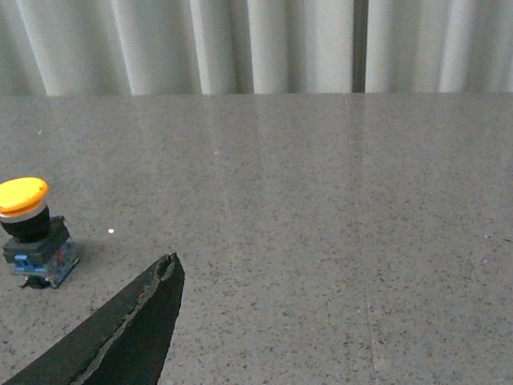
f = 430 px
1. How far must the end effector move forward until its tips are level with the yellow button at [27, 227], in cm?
15.5 centimetres.
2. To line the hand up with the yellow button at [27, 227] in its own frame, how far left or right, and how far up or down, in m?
Left by 0.201 metres, then down by 0.111 metres.
